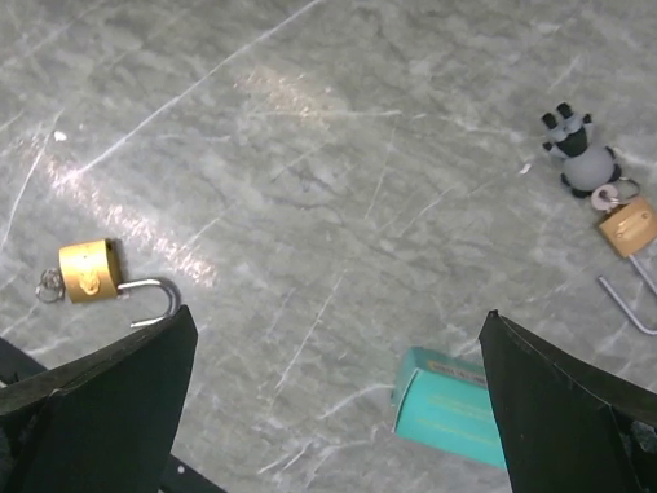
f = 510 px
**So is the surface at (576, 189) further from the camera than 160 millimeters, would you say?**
Yep.

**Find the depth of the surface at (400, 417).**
About 27 centimeters.

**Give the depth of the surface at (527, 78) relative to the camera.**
About 30 centimeters.

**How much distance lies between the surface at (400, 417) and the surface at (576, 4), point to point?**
About 26 centimeters.

